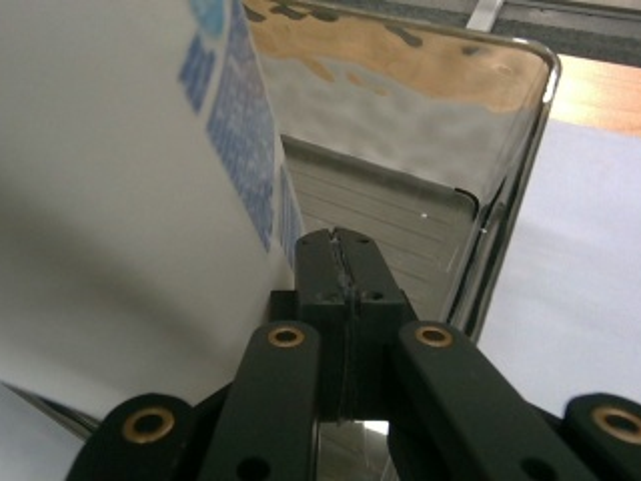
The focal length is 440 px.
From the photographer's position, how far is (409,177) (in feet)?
0.682

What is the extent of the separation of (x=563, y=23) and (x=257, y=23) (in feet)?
4.674

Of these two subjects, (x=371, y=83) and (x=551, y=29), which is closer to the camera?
(x=371, y=83)

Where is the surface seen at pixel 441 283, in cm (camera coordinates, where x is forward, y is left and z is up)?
(18.0, -4.9, -1.8)

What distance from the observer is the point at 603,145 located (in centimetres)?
21.5

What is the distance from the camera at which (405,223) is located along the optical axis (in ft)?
0.641

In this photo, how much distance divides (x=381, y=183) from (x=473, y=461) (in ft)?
0.545

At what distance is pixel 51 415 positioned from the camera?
0.158 metres

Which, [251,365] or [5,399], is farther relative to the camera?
[5,399]

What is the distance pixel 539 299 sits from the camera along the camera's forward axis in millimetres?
176

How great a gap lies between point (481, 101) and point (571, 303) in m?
0.085

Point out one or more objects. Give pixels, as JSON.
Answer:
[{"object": "thin clear wall", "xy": [431, 151]}, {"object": "white bottle", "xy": [71, 191]}]

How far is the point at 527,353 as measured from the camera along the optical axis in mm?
165

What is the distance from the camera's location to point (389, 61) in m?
0.167

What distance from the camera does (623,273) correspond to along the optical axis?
0.180 m

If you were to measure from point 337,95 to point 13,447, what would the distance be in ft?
0.618

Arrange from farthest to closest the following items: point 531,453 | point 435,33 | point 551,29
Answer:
point 551,29, point 435,33, point 531,453

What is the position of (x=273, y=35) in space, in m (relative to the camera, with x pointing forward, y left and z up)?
(0.180, 0.020, 0.085)
